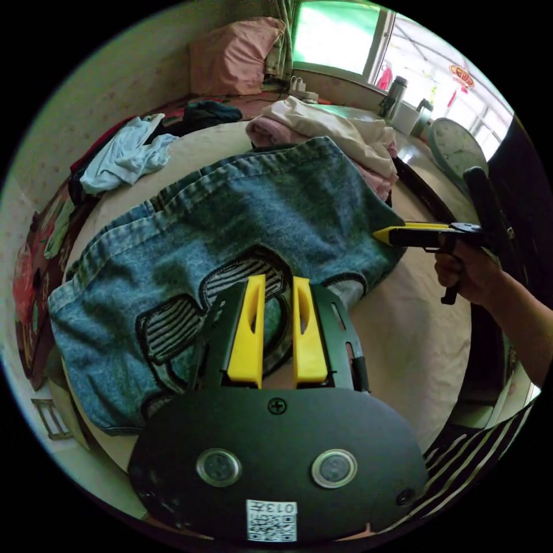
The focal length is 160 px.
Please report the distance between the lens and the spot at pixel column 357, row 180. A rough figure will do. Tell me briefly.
Roughly 0.19 metres.
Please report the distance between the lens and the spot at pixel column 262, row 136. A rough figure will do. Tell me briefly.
Roughly 0.23 metres.
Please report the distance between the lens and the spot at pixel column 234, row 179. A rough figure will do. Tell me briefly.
Roughly 0.18 metres.
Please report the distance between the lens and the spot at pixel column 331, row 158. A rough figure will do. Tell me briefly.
Roughly 0.19 metres.
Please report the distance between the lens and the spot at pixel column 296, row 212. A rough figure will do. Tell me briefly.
Roughly 0.18 metres.
